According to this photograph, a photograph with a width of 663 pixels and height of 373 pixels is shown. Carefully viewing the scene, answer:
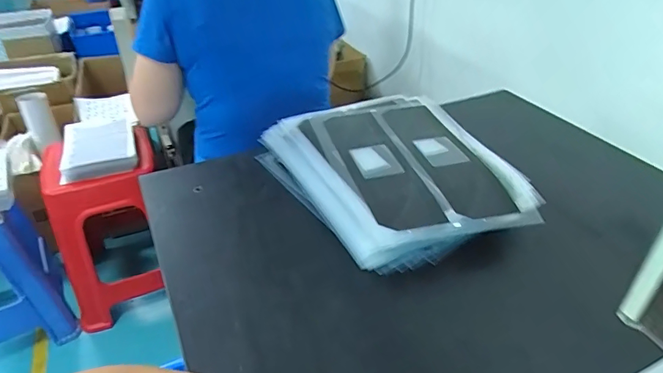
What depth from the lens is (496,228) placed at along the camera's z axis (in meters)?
0.504

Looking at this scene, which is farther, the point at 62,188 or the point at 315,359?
the point at 62,188

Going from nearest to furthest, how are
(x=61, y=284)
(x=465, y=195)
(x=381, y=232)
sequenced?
(x=381, y=232), (x=465, y=195), (x=61, y=284)

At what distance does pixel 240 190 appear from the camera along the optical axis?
58.6cm

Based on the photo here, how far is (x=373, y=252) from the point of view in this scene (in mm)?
483

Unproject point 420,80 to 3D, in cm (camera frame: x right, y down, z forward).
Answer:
(32.3, -38.5, 163.5)

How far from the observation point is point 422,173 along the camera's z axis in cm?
55.1

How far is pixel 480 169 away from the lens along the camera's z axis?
0.555 m

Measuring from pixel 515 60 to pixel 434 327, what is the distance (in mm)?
1267

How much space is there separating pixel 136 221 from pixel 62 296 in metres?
0.316

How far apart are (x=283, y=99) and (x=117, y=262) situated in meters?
0.929

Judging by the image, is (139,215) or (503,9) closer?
(503,9)

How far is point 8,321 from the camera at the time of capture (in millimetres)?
1187

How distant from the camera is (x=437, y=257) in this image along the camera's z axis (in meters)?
0.500

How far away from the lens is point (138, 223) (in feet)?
5.019

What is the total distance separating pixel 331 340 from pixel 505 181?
0.935 ft

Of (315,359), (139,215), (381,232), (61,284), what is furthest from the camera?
(139,215)

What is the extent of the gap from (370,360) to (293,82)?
664mm

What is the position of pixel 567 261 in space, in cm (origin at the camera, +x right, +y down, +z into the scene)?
(25.5, 8.1, 48.6)

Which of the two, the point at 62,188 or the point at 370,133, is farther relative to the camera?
the point at 62,188

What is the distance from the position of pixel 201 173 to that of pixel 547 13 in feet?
3.921

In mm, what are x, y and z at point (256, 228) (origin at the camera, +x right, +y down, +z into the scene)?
(-90, 51, 538)

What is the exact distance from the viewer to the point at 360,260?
0.494 m
